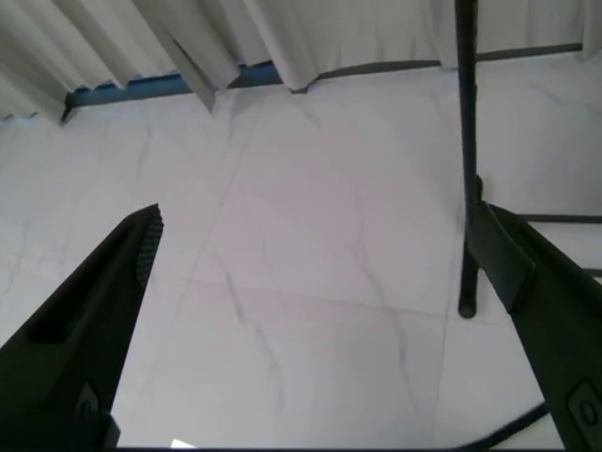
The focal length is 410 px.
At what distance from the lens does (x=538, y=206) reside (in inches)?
43.88

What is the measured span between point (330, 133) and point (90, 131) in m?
1.335

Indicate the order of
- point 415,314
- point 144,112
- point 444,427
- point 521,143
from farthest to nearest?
point 144,112 → point 521,143 → point 415,314 → point 444,427

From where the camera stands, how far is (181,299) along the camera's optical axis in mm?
1339

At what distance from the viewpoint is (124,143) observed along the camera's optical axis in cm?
190.8

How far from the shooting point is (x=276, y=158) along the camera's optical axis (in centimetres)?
153.0

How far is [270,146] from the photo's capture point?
5.156ft

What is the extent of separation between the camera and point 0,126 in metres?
2.479

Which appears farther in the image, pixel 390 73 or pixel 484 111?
pixel 390 73

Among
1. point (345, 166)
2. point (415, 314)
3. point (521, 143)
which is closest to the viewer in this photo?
point (415, 314)

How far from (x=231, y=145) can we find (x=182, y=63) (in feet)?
1.155

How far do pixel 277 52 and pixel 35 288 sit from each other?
1.336 m

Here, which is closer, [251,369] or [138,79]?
[251,369]

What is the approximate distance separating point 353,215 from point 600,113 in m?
0.755

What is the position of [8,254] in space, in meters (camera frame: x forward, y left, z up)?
(1.787, 1.328, -0.128)

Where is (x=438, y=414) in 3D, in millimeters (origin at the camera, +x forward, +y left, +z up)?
(939, -313, -431)

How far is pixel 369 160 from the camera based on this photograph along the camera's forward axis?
1383 mm

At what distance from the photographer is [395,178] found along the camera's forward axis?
4.301 ft

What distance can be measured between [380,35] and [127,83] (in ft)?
4.278

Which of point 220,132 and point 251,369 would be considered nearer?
point 251,369

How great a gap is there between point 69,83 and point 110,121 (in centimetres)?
36.9

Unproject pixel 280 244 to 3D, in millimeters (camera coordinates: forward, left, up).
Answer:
(1326, 67, -59)

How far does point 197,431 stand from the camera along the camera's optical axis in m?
1.087
